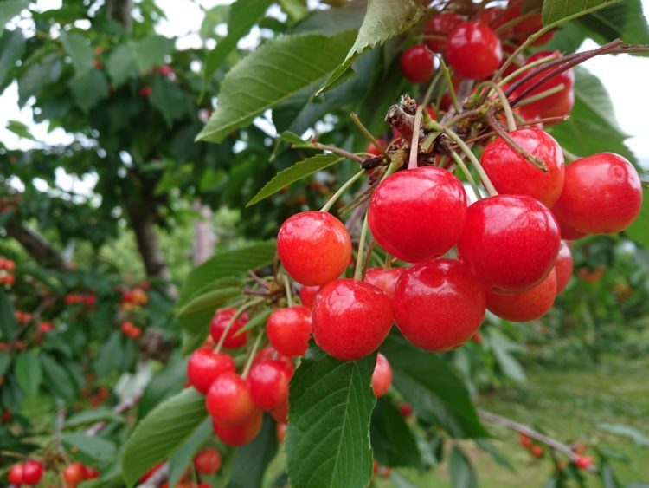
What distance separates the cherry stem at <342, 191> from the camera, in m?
0.167 m from the camera.
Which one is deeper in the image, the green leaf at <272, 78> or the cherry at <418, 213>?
The green leaf, by depth.
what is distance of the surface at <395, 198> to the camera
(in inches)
Looks like 5.6 in.
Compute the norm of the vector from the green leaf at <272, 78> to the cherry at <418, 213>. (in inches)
It's about 4.0 in.
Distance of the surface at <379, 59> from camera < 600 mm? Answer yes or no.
yes
